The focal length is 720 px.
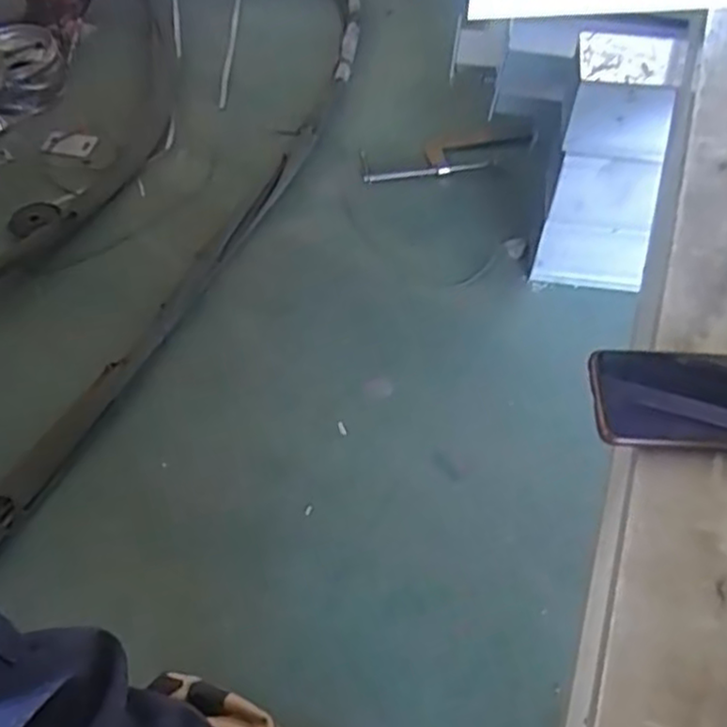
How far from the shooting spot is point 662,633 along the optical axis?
40.3cm

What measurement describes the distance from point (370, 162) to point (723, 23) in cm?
58.6

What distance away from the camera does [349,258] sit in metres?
1.080

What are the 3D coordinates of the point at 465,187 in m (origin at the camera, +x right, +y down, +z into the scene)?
(0.163, -0.280, 1.189)

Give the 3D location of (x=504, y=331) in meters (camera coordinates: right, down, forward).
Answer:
(0.200, -0.044, 1.037)

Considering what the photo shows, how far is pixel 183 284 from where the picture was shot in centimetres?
107.5

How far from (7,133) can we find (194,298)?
1.647 feet

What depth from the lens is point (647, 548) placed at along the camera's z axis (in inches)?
17.02

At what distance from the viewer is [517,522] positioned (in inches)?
34.00

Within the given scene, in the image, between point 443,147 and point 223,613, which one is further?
point 443,147

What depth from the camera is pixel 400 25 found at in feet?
4.521

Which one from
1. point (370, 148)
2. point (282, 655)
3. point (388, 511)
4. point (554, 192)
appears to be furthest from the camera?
point (370, 148)

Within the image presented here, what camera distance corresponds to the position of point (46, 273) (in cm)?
109.7

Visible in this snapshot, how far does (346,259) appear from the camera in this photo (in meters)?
1.078

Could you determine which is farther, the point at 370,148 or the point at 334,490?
the point at 370,148

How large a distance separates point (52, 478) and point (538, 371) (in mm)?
649

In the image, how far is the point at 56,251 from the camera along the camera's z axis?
3.617 feet

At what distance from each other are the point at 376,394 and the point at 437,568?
0.845ft

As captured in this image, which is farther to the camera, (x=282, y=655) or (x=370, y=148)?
(x=370, y=148)

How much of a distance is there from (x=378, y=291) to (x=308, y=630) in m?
0.488

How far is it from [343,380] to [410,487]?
0.609 feet

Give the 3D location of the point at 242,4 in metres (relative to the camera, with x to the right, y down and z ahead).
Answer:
(-0.231, -0.682, 1.425)

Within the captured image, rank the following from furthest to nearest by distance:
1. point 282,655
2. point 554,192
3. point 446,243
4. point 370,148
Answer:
point 370,148, point 446,243, point 554,192, point 282,655
